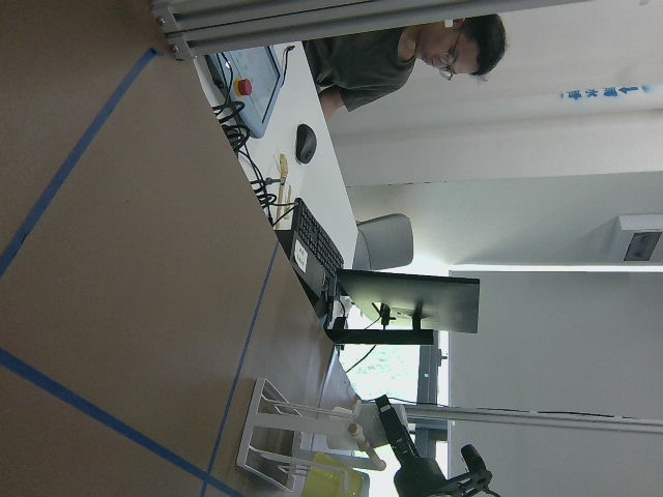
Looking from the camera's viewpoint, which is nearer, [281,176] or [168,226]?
[168,226]

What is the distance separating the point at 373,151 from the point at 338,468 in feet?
6.82

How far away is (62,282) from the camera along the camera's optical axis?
0.41 meters

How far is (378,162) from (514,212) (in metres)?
0.75

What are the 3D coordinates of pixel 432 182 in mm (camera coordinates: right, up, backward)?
(499, 341, -2393)

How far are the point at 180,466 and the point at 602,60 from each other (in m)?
2.75

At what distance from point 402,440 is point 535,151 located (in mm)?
2006

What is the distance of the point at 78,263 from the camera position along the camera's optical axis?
42.4cm

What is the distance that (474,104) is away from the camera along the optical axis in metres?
2.41

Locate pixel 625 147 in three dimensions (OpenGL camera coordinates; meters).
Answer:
(1.349, 0.478, -2.210)

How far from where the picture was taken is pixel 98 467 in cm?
44.2

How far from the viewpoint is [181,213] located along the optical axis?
1.884 feet

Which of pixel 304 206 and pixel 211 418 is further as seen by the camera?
pixel 304 206

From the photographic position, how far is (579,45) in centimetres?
241.5

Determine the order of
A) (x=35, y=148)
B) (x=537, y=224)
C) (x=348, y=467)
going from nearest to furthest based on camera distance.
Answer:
(x=35, y=148) → (x=348, y=467) → (x=537, y=224)

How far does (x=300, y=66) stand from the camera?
128.1cm

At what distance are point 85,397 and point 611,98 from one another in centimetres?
250.1

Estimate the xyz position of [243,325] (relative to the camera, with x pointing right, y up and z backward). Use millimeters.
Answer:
(-132, -112, -723)

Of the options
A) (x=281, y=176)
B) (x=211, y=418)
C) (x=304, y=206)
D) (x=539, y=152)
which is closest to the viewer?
(x=211, y=418)

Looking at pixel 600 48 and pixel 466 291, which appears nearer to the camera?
pixel 466 291

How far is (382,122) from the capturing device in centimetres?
260.5

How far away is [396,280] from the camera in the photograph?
3.503 feet

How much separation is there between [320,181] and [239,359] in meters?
0.82
